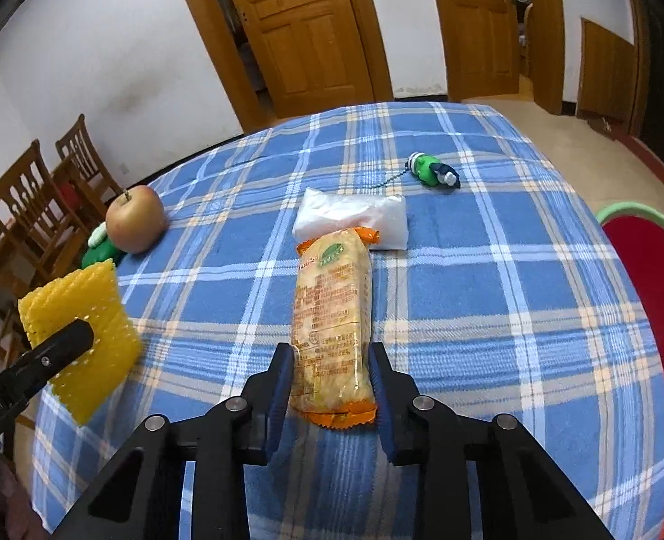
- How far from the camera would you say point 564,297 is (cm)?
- 11.5 cm
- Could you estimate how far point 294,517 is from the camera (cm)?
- 8.5 cm
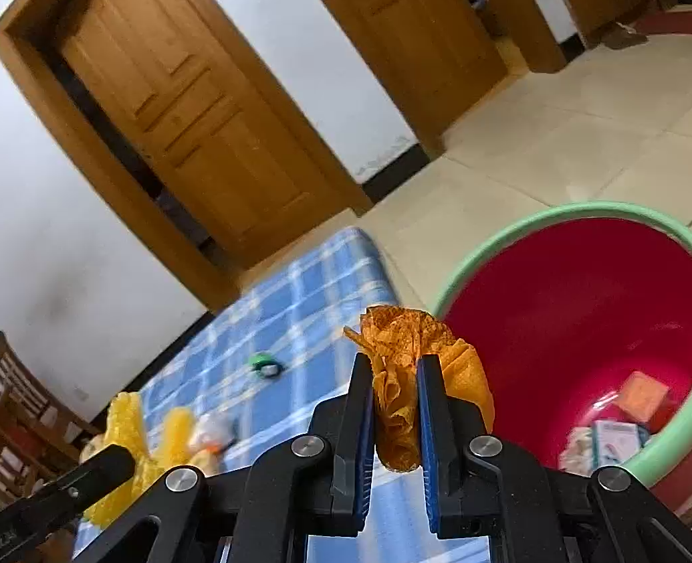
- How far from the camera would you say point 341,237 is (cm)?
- 49.6 cm
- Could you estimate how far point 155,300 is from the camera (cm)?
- 197.9 cm
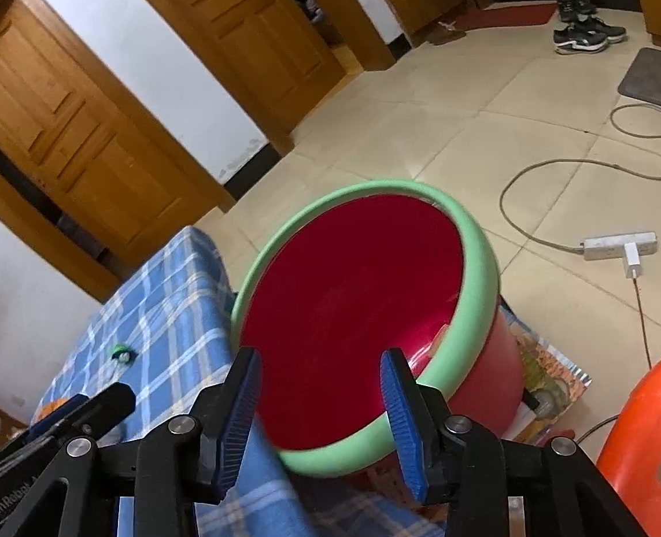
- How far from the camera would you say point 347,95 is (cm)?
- 203.2 cm
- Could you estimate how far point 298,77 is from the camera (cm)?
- 210.6 cm
